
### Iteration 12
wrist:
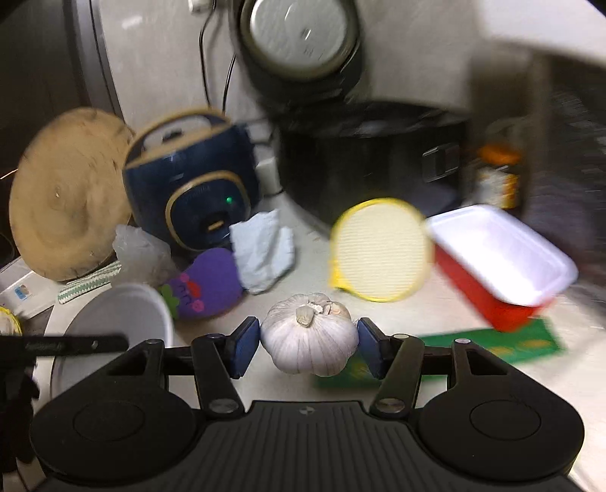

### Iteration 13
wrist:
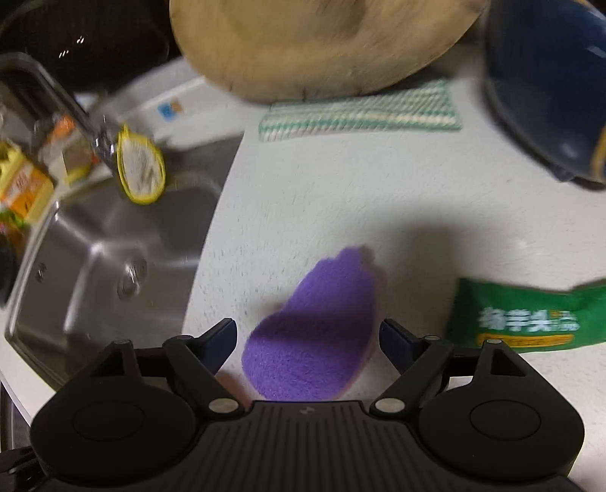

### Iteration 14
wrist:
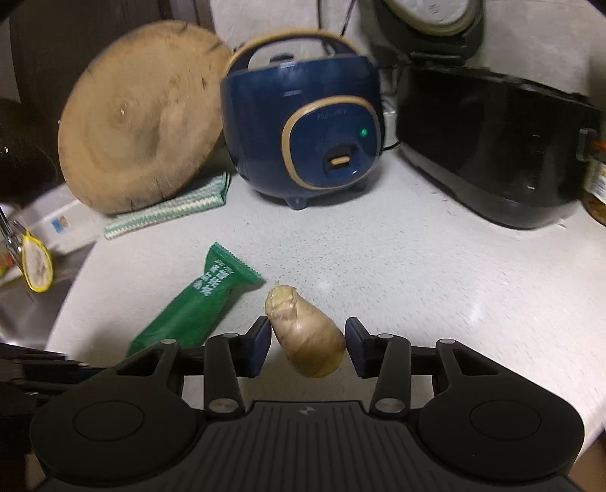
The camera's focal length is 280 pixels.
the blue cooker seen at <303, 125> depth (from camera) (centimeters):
25
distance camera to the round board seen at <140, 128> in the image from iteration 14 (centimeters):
36
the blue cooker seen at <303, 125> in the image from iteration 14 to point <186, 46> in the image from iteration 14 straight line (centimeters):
28
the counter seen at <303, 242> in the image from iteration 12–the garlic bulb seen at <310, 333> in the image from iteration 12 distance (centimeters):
31
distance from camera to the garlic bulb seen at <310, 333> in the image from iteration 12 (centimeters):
12
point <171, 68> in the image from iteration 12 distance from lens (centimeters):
40
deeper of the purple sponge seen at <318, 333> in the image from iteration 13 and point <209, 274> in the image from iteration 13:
point <209, 274> in the image from iteration 13
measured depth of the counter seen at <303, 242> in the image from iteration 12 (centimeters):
42
